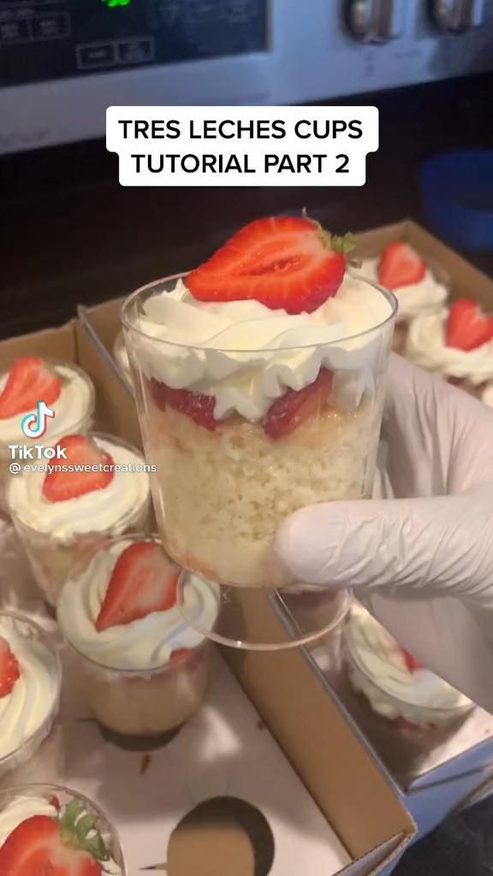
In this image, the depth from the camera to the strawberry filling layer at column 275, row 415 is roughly 36.0 centimetres.
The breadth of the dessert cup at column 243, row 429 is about 7.4 centimetres.
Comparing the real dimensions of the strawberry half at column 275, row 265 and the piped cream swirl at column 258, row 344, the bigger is the piped cream swirl.
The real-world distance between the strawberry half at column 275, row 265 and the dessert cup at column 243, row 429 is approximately 4.6 centimetres.
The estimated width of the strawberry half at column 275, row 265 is 2.5 centimetres.
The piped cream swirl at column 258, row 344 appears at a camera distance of 35.7 centimetres.
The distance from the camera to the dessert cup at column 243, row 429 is 36.2 centimetres.
